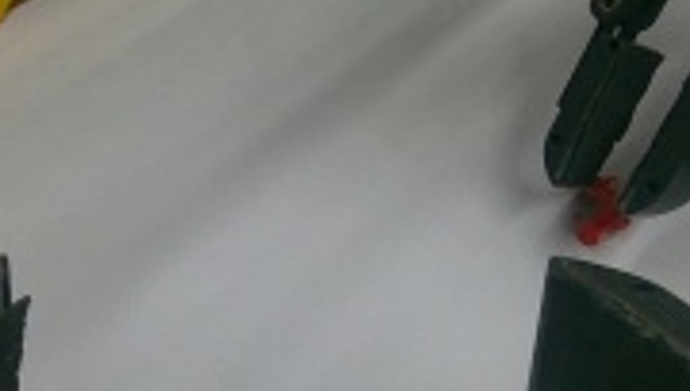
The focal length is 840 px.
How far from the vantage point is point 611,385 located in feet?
0.303

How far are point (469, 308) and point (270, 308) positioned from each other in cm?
5.2

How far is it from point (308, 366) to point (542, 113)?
0.126 metres

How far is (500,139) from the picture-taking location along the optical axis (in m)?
0.274

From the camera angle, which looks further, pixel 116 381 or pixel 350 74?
pixel 350 74

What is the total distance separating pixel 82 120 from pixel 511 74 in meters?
0.144

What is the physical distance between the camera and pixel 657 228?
0.840ft

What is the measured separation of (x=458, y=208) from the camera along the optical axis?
9.89 inches

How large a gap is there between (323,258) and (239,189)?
3.4cm

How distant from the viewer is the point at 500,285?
233 mm

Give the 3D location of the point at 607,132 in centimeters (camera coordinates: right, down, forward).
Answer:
(7.0, -1.6, 24.3)

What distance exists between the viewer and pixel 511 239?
0.805ft

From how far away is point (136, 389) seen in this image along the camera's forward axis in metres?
0.195

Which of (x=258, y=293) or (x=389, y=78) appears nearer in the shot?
(x=258, y=293)

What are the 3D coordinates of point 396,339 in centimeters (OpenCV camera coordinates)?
(1.3, 3.7, 21.6)

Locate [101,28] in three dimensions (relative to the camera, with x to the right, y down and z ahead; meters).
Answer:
(-0.086, -0.059, 0.289)

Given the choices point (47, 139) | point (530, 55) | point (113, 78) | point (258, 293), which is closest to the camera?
point (258, 293)

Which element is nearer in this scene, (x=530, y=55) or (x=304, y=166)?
(x=304, y=166)

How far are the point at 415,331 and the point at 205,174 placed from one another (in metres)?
0.078

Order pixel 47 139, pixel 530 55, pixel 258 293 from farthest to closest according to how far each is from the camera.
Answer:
pixel 530 55 > pixel 47 139 > pixel 258 293

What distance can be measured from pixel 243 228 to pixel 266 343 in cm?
3.9

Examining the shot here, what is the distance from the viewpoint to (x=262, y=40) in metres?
0.295

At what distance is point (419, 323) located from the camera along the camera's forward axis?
0.723ft
